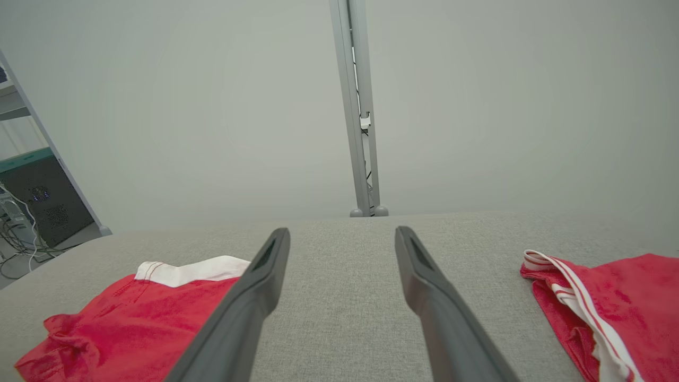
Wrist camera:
What's the depth to the striped garment at (x=626, y=297) in cm? Return JSON.
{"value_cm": 20.6}
Nearer to camera: the spot at (x=107, y=246), or the spot at (x=165, y=190)? Return JSON.
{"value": "spot at (x=107, y=246)"}
Tell me: the spot at (x=437, y=48) or the spot at (x=472, y=163), which is nearer the camera? Return JSON.
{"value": "spot at (x=437, y=48)"}
Work out how far the spot at (x=369, y=344) is from the camera's viewpoint. (in cm) Return JSON.
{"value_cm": 23.3}
